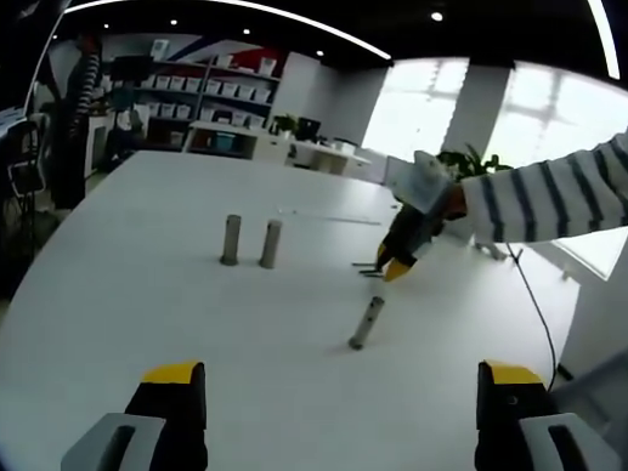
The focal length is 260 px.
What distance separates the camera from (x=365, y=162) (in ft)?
11.119

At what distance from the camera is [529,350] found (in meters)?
0.303

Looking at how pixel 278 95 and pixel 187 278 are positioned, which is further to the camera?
pixel 278 95

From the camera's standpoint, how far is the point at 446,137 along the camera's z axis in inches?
107.91

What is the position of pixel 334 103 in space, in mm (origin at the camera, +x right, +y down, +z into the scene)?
(418, -3058, 5396)

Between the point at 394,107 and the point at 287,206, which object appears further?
the point at 394,107

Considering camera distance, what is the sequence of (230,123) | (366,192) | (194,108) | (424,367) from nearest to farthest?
(424,367) → (366,192) → (194,108) → (230,123)

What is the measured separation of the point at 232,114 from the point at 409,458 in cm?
546.4

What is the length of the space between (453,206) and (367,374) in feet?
0.828

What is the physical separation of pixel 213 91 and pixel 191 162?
454.1 cm

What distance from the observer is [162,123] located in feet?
13.462

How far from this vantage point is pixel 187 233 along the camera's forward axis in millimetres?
375

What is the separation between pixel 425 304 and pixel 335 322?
6.98 inches

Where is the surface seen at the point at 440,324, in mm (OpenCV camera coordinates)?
(185, 130, 329)

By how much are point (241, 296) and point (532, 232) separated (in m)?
0.395

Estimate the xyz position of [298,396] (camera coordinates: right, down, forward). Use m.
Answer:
(-0.016, 0.133, 0.184)

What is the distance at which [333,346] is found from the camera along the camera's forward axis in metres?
0.250

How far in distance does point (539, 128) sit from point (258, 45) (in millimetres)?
5226

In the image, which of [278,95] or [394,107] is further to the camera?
[278,95]

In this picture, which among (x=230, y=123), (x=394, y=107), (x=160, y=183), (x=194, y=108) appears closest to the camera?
(x=160, y=183)

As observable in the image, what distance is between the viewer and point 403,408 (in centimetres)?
18.8

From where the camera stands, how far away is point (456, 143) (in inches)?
102.81

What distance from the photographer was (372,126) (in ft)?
13.893
